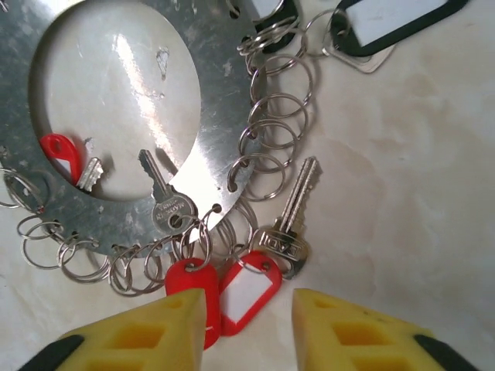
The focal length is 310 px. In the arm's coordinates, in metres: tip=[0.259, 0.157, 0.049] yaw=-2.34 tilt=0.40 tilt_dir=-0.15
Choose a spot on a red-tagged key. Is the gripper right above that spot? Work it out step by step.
Red-tagged key: pixel (246, 290)
Spot straight below the gripper: (269, 260)
Gap right in the picture ~ -0.010 m
Gap up in the picture ~ -0.015 m
Picture right, in the arm's axes = (cos(yaw), sin(yaw)) = (cos(-2.34), sin(-2.34)) = (-0.696, -0.718)
Picture up, in the arm's axes = (-sin(yaw), cos(yaw)) = (0.718, -0.696)
Move = gap right * picture right + gap up * picture up = -0.010 * (-0.696, -0.718) + (-0.015) * (0.718, -0.696) = (-0.004, 0.018) m
New position = tip + move = (0.259, 0.157) + (-0.004, 0.018) = (0.255, 0.175) m
Length of the move = sqrt((-0.004)**2 + 0.018**2) = 0.018 m
Lined up (within 0.02 m)? 0.018 < 0.02, so yes
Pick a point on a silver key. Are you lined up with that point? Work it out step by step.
Silver key: pixel (174, 205)
Spot straight below the gripper: (269, 260)
Gap right in the picture ~ -0.041 m
Gap up in the picture ~ 0.023 m
Picture right, in the arm's axes = (cos(yaw), sin(yaw)) = (cos(-2.34), sin(-2.34)) = (-0.696, -0.718)
Picture up, in the arm's axes = (-sin(yaw), cos(yaw)) = (0.718, -0.696)
Move = gap right * picture right + gap up * picture up = -0.041 * (-0.696, -0.718) + 0.023 * (0.718, -0.696) = (0.045, 0.013) m
New position = tip + move = (0.259, 0.157) + (0.045, 0.013) = (0.304, 0.170) m
Length of the move = sqrt(0.045**2 + 0.013**2) = 0.047 m
Lined up (within 0.02 m)? 0.047 >= 0.02, so no
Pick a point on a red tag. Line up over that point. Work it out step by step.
Red tag: pixel (57, 146)
Spot straight below the gripper: (269, 260)
Gap right in the picture ~ -0.102 m
Gap up in the picture ~ 0.048 m
Picture right, in the arm's axes = (cos(yaw), sin(yaw)) = (cos(-2.34), sin(-2.34)) = (-0.696, -0.718)
Picture up, in the arm's axes = (-sin(yaw), cos(yaw)) = (0.718, -0.696)
Move = gap right * picture right + gap up * picture up = -0.102 * (-0.696, -0.718) + 0.048 * (0.718, -0.696) = (0.105, 0.040) m
New position = tip + move = (0.259, 0.157) + (0.105, 0.040) = (0.364, 0.197) m
Length of the move = sqrt(0.105**2 + 0.040**2) = 0.112 m
Lined up already (within 0.02 m)? 0.112 >= 0.02, so no
